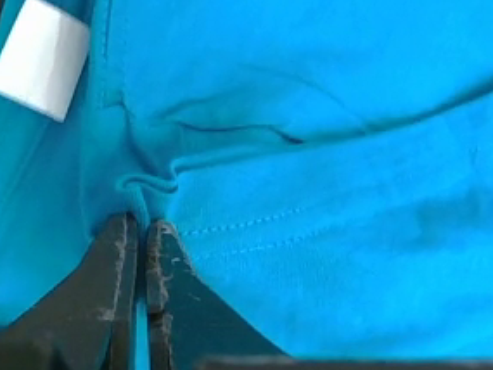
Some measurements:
Prompt: What width must the gripper clear to close on the small white tag at (44,54) in cm? Round it.
Response: 2 centimetres

Prompt: camera to the cloth at (414,132) distance pls
I need it in cm. Round it.
Response: 21 centimetres

Prompt: Distance from the cloth at (414,132) to the small white tag at (44,54) in cm? Round it.
Response: 11 centimetres

